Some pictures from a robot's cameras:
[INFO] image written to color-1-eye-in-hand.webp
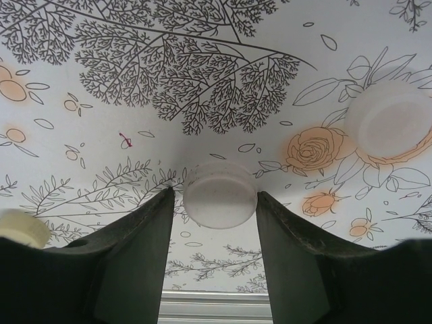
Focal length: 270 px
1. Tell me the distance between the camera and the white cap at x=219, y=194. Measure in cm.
13.5
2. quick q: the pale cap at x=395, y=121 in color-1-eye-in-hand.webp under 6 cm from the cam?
No
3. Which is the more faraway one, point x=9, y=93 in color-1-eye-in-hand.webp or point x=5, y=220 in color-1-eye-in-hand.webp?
point x=5, y=220 in color-1-eye-in-hand.webp
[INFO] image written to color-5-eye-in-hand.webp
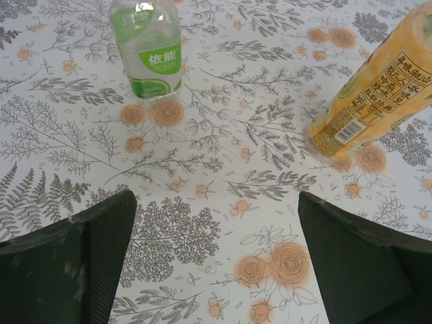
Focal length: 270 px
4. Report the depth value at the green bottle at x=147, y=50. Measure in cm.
23.5
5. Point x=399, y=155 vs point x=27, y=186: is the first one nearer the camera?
No
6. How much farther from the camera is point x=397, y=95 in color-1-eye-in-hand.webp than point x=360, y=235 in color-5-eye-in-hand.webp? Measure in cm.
2.4
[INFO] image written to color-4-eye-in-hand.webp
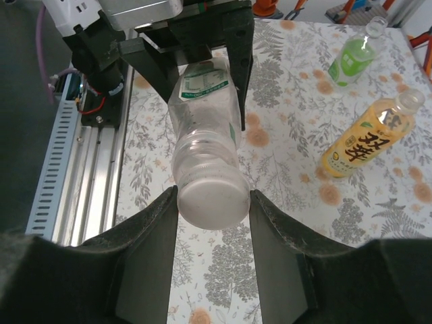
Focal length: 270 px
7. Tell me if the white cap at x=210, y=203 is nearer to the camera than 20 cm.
Yes
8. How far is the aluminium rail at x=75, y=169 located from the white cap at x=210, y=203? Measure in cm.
40.7
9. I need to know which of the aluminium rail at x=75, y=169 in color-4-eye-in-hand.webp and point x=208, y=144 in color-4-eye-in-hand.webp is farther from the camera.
aluminium rail at x=75, y=169 in color-4-eye-in-hand.webp
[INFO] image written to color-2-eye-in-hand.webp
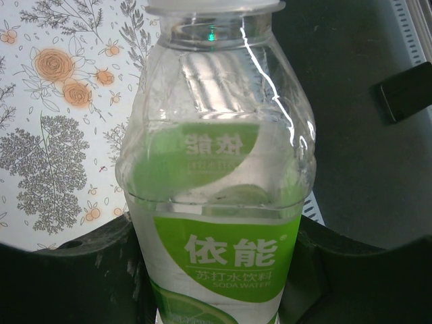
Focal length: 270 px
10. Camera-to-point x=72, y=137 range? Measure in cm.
30.3
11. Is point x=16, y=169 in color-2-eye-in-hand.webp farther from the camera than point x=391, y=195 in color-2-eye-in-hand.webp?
No
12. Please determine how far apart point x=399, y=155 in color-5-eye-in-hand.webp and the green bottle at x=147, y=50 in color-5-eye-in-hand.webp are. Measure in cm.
33.0
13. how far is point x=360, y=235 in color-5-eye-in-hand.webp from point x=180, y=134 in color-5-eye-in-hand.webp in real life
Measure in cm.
25.4
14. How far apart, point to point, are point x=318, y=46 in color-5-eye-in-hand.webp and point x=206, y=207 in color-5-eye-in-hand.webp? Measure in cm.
29.2
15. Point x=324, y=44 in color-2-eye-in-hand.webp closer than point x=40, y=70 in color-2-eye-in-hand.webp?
No
